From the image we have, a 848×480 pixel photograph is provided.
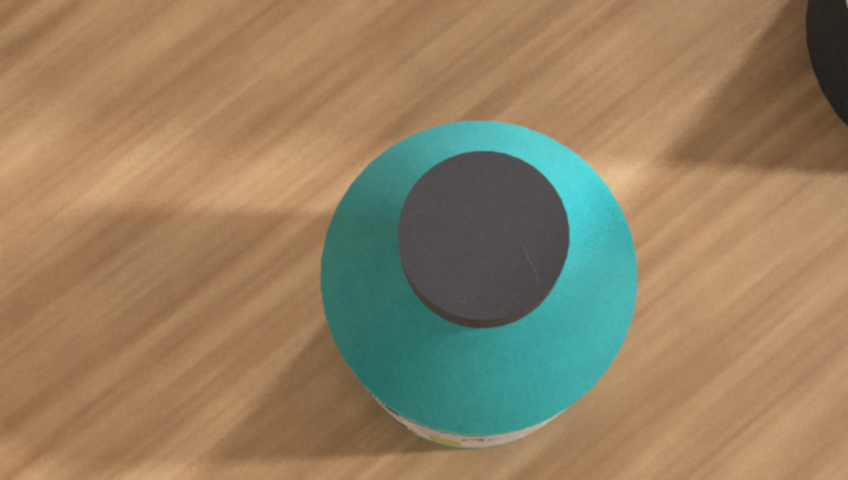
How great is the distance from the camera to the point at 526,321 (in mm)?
260

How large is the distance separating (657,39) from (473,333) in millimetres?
173

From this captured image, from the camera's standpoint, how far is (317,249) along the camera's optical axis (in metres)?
0.396

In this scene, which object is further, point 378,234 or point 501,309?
point 378,234

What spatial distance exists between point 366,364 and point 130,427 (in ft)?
0.429

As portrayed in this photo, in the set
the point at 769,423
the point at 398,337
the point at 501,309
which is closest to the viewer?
the point at 501,309

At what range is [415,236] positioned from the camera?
0.243 meters

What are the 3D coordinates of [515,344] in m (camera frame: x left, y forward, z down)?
(-0.017, 0.263, 0.020)

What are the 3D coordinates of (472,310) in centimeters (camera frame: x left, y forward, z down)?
(-0.8, 24.1, 1.2)

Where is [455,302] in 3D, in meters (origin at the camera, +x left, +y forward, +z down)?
(-0.005, 0.241, 0.011)

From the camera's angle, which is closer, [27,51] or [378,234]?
[378,234]

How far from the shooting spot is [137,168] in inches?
15.78

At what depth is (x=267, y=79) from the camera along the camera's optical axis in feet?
1.328

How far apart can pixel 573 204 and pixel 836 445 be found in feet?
0.499

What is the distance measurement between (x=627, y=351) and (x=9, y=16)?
0.668ft

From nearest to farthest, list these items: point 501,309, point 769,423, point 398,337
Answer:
point 501,309 < point 398,337 < point 769,423

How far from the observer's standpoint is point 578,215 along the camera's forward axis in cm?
27.2

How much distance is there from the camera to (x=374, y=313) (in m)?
0.272

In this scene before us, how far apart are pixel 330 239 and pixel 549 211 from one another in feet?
0.199

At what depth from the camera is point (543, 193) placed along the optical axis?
0.802 ft

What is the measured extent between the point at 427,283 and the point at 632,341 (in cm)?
15.9

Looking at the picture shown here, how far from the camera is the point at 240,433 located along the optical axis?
38.7 cm
